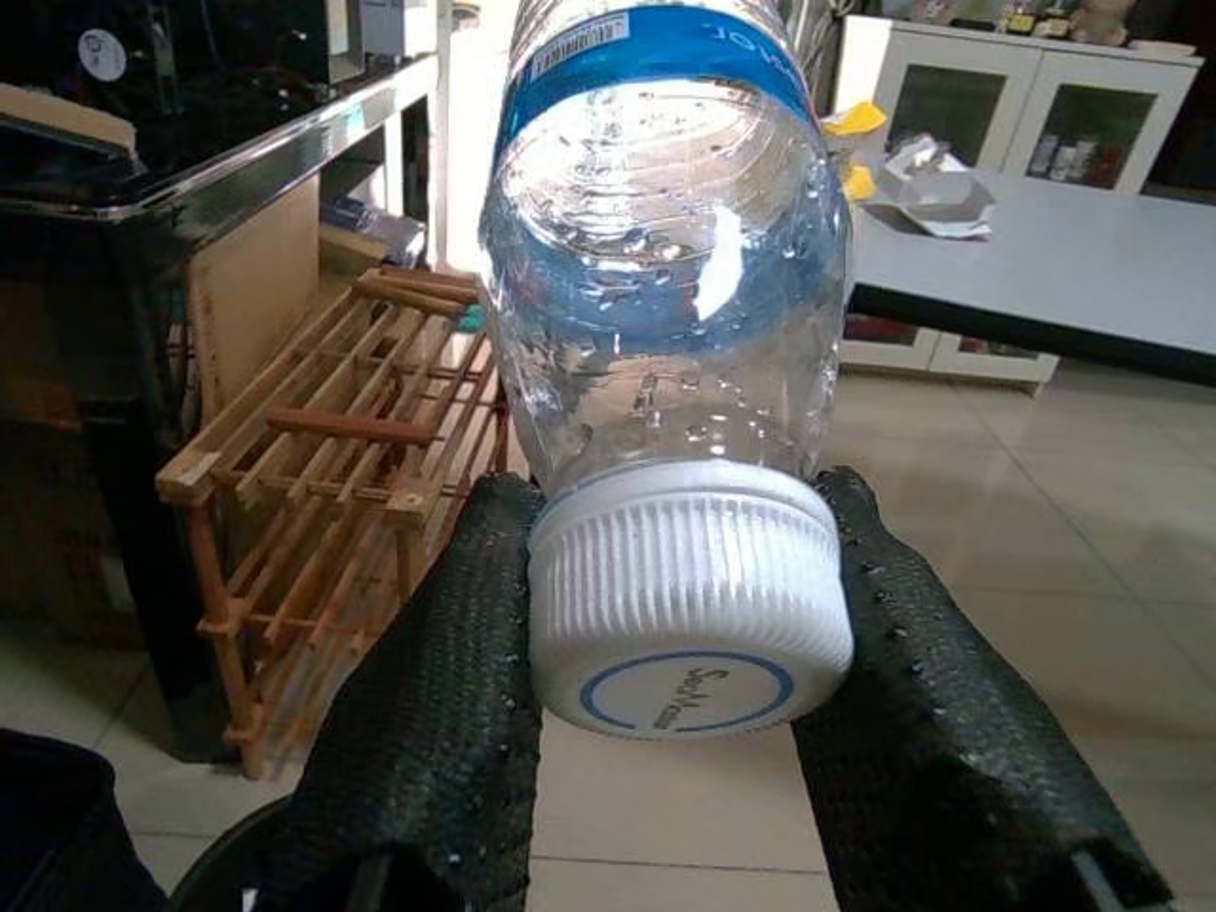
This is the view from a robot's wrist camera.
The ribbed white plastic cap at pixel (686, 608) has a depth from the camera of 6.2 cm.
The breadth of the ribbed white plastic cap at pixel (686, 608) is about 2.8 cm.
